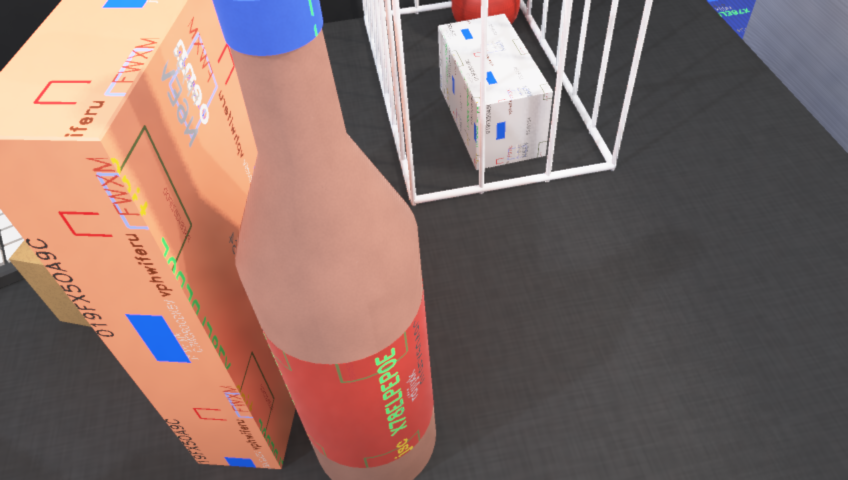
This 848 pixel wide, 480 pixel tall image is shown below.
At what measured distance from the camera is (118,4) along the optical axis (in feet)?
0.851

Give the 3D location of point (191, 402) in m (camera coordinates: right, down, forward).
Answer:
(-0.120, 0.084, 0.342)

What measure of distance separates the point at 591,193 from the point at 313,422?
313 millimetres

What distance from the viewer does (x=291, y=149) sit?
21.6 centimetres

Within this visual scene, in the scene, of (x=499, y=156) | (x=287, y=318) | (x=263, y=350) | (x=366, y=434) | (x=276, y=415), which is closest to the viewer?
(x=287, y=318)

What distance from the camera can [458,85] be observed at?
56.2cm

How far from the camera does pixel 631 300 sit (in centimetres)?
47.0

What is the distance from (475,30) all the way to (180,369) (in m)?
0.399

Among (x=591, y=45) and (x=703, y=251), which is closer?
(x=703, y=251)

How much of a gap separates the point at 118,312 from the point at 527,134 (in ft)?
1.193

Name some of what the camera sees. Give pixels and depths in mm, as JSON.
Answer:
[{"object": "bottle", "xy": [329, 254], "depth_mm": 239}]

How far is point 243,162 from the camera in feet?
1.063

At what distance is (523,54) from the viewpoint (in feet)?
1.822

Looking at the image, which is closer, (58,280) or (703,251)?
(58,280)

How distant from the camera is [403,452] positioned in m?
0.360

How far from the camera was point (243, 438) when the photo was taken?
0.371 meters

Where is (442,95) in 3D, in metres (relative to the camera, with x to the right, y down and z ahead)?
(0.018, -0.139, 0.637)

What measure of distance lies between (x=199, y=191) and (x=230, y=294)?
59 millimetres
